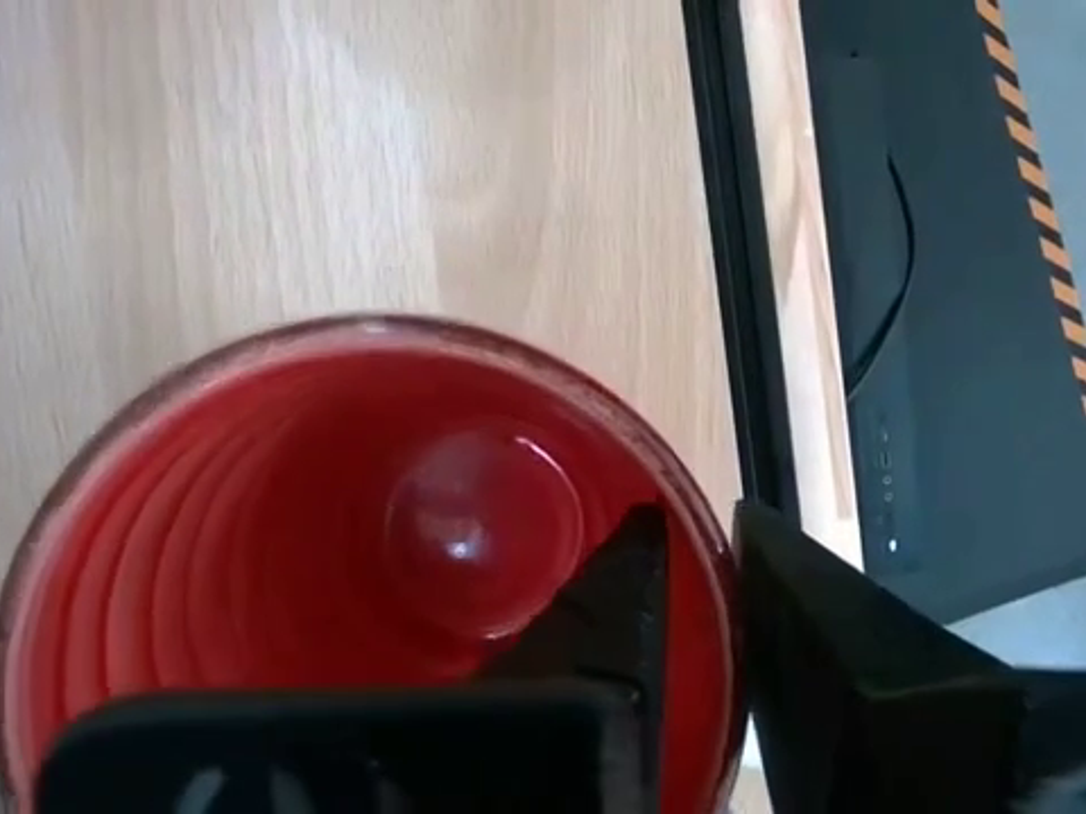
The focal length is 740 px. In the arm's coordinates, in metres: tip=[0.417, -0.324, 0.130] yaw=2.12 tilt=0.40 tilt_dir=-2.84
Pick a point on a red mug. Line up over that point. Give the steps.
Red mug: pixel (326, 516)
Spot straight below the gripper: (640, 487)
Error right in the picture ≈ -0.065 m
Error up in the picture ≈ -0.001 m
Picture right, in the arm's axes = (cos(yaw), sin(yaw)) = (cos(2.12), sin(2.12)) = (-0.522, 0.853)
Picture up, in the arm's axes = (-sin(yaw), cos(yaw)) = (-0.853, -0.522)
Move = error right × picture right + error up × picture up = -0.065 × (-0.522, 0.853) + (-0.001) × (-0.853, -0.522) = (0.035, -0.055) m
Goal = tip + move = (0.417, -0.324) + (0.035, -0.055) = (0.452, -0.379) m
Distance to move = √(0.035² + (-0.055)²) = 0.065 m
Already lined up (within 0.02 m)? 0.065 ≥ 0.02, so no
